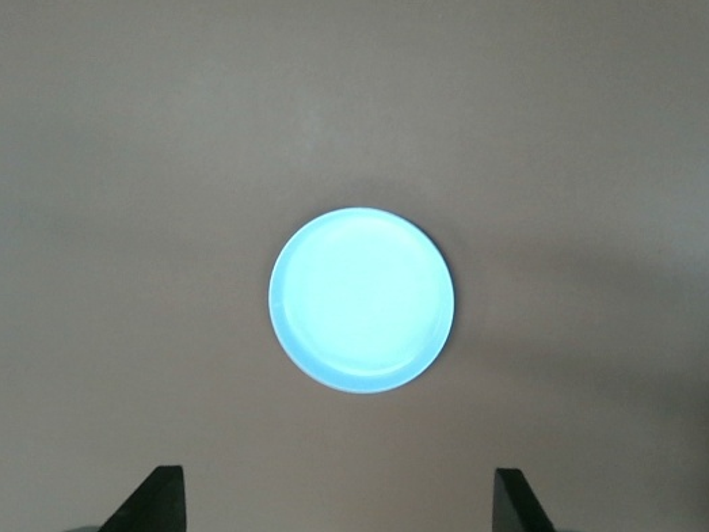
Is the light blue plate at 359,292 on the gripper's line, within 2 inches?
Yes.
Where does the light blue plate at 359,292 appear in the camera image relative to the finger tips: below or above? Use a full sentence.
In the camera image, the light blue plate at 359,292 is above the finger tips.
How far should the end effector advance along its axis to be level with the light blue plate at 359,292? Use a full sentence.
Depth-wise, along the approach, the light blue plate at 359,292 lies in front of the fingers by 37.3 centimetres.
